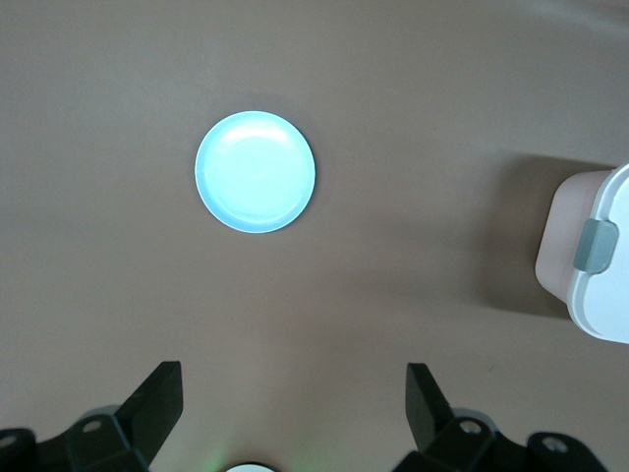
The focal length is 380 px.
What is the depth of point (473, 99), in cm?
57.8
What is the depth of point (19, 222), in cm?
62.6
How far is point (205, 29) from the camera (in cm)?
56.2
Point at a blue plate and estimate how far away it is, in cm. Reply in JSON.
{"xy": [254, 169], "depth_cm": 59.5}
